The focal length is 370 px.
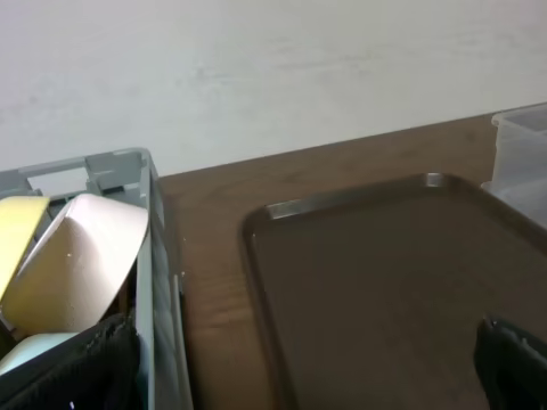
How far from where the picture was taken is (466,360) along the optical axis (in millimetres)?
258

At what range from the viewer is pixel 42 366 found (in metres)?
0.074

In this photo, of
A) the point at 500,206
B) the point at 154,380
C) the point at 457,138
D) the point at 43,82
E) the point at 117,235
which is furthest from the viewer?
the point at 457,138

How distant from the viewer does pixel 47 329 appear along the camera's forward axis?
0.253 metres

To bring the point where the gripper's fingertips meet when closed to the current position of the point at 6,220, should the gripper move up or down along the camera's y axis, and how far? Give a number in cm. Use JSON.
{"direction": "up", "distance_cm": 2.7}

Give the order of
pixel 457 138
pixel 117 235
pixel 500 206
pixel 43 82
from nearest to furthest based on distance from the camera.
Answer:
pixel 117 235 → pixel 500 206 → pixel 43 82 → pixel 457 138

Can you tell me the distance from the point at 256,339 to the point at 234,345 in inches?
0.74

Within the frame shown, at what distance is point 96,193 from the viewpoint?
447 mm

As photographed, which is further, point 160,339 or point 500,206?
point 500,206

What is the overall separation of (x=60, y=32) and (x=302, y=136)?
36.5cm

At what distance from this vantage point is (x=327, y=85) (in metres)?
0.601

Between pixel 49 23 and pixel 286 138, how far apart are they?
13.96 inches

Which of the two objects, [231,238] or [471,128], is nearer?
[231,238]

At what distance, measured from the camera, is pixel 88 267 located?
25.8cm

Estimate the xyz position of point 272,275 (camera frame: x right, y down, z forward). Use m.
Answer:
(0.000, 0.069, 0.366)

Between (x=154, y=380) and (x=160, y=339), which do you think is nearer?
(x=154, y=380)

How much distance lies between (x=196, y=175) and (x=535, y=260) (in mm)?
466

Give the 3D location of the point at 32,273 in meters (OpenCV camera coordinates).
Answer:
(-0.154, 0.044, 0.248)

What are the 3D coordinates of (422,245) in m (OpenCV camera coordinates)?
(0.155, 0.042, 0.374)

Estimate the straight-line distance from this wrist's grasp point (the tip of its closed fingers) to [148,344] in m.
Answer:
0.119

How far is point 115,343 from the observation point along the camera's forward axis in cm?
9.8

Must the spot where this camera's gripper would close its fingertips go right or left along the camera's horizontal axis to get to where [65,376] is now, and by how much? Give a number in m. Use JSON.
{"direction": "left", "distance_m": 0.049}

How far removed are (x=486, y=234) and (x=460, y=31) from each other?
0.412 meters

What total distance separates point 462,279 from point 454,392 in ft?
0.380

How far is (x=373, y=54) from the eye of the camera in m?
0.592

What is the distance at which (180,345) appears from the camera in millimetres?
262

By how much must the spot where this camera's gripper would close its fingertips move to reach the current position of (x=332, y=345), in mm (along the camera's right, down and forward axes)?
(39, 76, 191)
